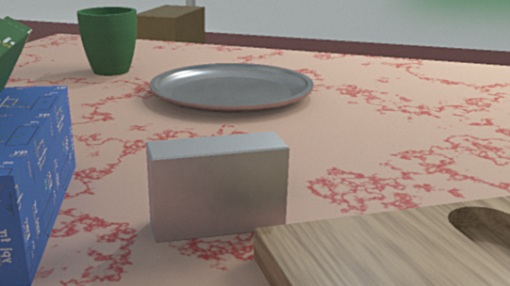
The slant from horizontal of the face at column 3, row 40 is 31°.
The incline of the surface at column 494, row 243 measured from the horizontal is 0°.
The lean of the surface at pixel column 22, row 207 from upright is 1°.
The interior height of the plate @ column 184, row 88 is 0.9 cm.
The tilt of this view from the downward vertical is 69°.
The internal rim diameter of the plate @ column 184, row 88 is 13.4 cm.
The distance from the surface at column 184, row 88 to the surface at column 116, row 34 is 9.2 cm.
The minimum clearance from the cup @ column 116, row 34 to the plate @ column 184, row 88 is 5.2 cm.
